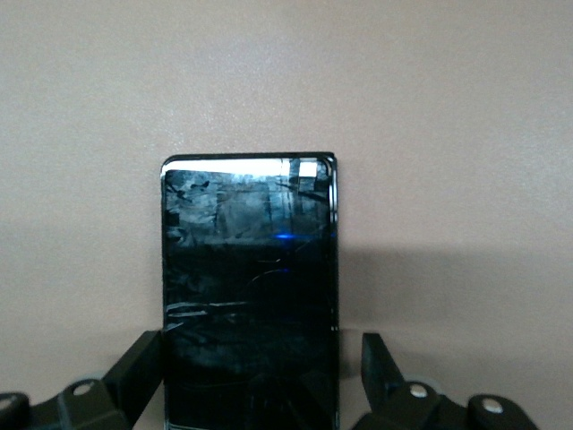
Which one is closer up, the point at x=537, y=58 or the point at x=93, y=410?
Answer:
point at x=93, y=410
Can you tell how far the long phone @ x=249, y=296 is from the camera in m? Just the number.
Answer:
0.142
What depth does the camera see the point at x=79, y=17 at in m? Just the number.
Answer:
0.150
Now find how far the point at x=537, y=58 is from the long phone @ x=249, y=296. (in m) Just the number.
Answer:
0.159
